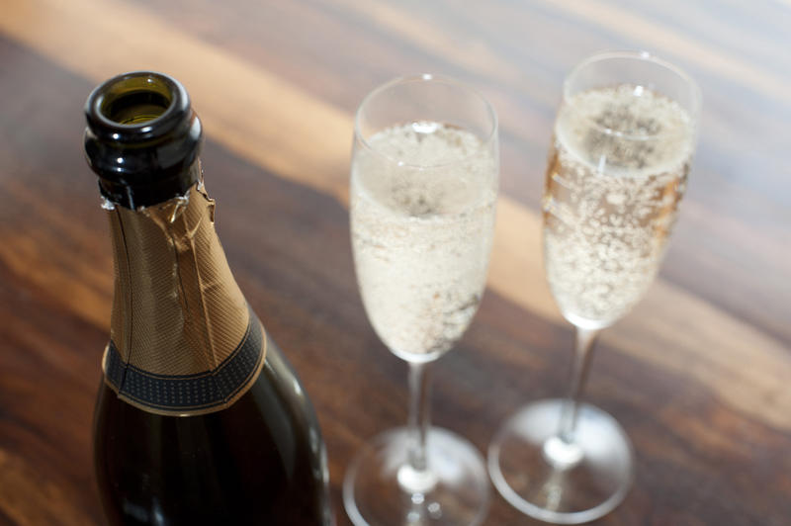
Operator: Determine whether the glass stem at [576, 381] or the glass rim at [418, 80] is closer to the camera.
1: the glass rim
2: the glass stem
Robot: 1: the glass rim
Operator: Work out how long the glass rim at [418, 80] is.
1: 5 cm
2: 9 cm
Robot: 1: 5 cm
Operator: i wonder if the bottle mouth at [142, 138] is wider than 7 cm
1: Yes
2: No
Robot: 2: No
